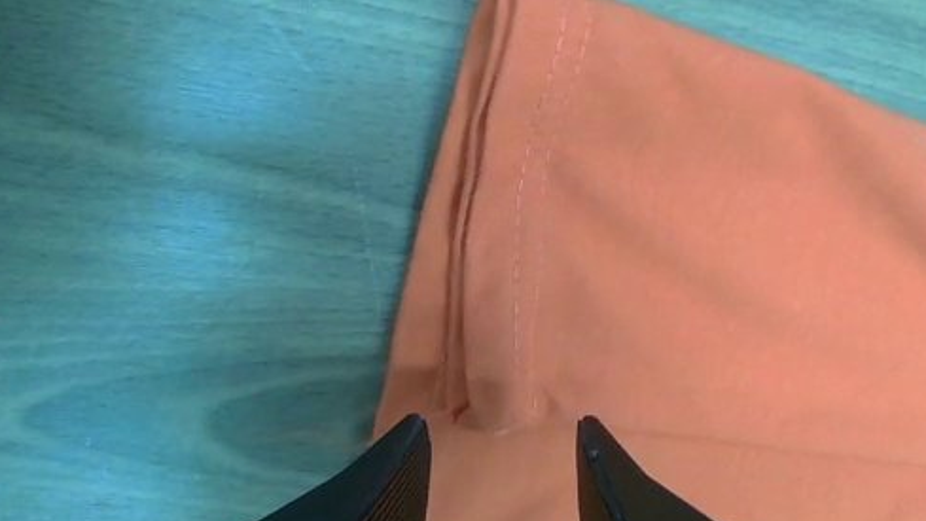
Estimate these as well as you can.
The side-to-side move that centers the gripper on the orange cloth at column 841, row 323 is 9 centimeters right.
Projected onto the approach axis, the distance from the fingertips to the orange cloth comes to 5 centimeters.
